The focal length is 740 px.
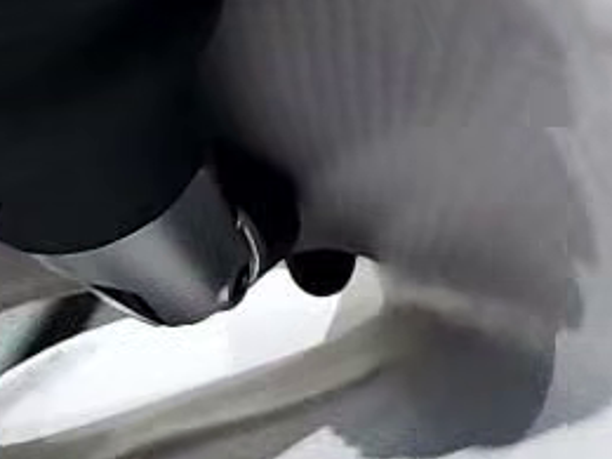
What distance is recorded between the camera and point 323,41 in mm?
78

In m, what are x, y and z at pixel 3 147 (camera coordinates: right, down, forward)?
(-0.026, -0.007, 0.068)

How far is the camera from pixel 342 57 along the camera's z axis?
0.079 m

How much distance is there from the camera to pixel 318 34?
0.254 feet

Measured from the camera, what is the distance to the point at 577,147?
7.5 centimetres

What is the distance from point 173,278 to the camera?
91 mm

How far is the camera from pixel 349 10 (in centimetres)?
7.4

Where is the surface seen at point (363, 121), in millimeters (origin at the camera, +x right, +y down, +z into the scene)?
(7, -13, 85)

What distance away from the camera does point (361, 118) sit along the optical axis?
0.085 m

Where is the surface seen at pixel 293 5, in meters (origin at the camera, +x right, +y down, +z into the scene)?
(-0.001, -0.023, 0.076)

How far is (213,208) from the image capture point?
8.8cm

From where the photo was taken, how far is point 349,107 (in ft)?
0.276
